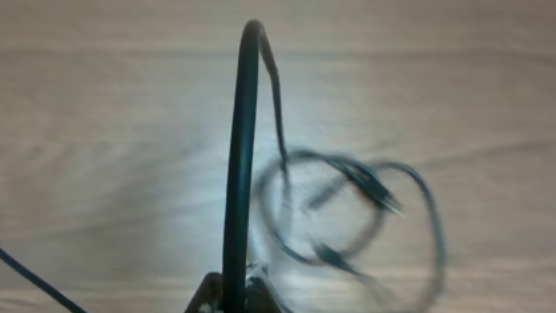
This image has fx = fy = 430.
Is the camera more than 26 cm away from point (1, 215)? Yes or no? Yes
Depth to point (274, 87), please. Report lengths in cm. 41.9 cm
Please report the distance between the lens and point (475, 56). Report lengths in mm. 472 mm
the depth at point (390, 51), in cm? 45.2 cm
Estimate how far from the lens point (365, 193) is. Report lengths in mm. 420 mm
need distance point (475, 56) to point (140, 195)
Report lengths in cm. 37.1 cm
